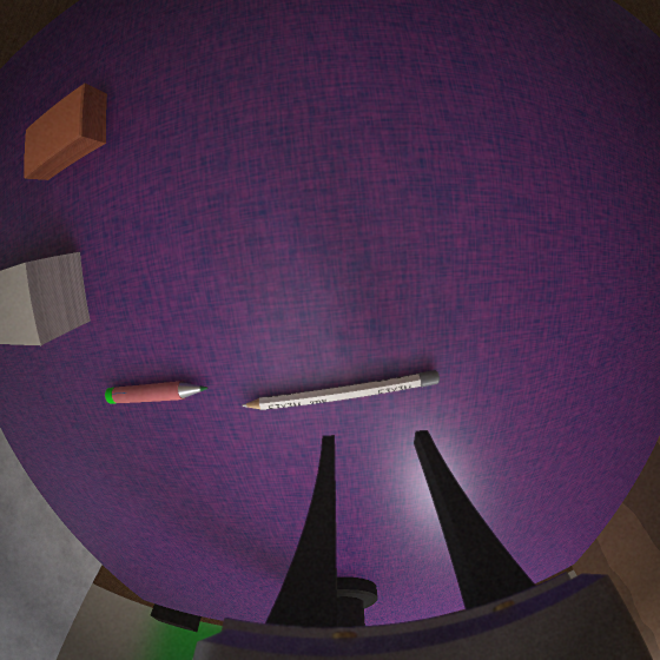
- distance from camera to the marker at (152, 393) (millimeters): 158
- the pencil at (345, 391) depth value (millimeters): 161
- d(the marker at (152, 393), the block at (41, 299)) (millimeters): 91
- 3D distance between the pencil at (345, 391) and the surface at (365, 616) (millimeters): 443
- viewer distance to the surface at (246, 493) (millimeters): 198
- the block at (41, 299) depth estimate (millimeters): 110
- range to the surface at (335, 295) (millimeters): 151
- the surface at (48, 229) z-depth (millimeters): 133
